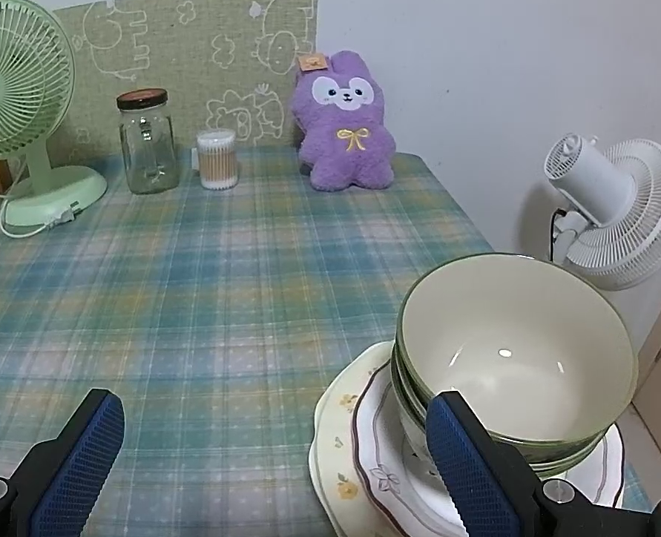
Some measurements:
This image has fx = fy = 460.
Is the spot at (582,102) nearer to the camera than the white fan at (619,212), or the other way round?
white fan at (619,212)
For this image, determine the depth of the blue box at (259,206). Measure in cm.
can't see any blue box
